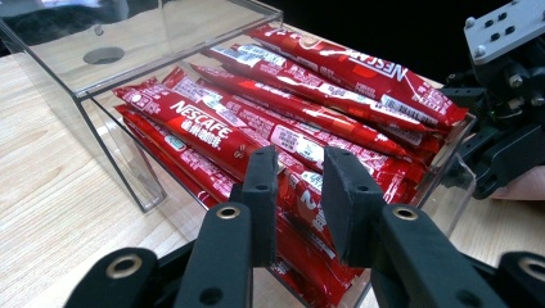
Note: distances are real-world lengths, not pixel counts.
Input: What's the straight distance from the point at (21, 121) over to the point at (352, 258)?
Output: It's about 347 mm.
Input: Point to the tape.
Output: The camera can't see the tape from here.
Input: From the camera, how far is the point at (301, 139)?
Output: It's 143 mm away.
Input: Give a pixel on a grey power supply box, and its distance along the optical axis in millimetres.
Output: I can't find the grey power supply box in this picture.
